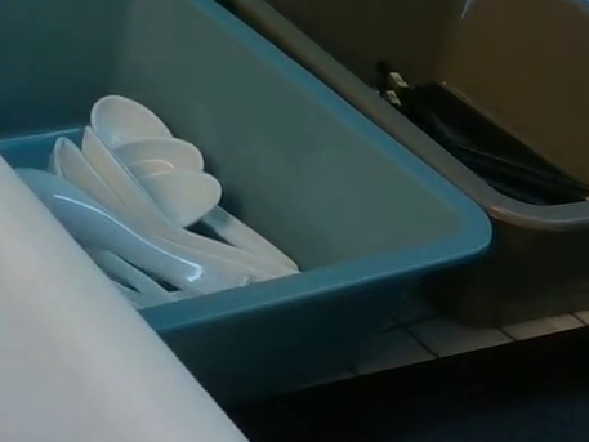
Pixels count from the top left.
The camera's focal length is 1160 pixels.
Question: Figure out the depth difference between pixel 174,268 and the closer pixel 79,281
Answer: approximately 8.8 in

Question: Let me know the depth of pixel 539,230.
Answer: approximately 21.2 in

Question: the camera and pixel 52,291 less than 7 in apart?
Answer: no

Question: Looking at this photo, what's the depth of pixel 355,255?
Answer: approximately 22.1 in

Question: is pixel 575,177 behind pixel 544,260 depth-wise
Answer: yes

